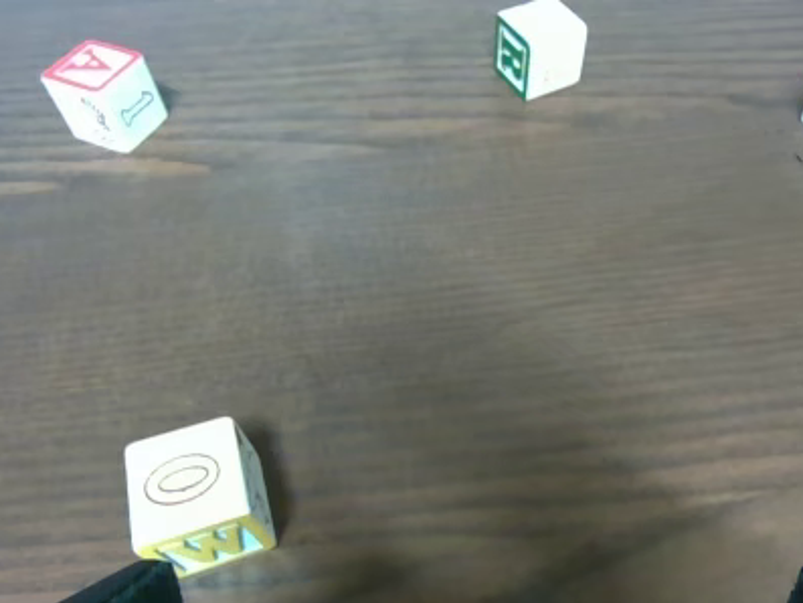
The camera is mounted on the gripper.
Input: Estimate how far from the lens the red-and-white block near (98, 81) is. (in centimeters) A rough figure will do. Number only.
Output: 26
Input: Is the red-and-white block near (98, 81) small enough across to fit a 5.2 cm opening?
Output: Yes.
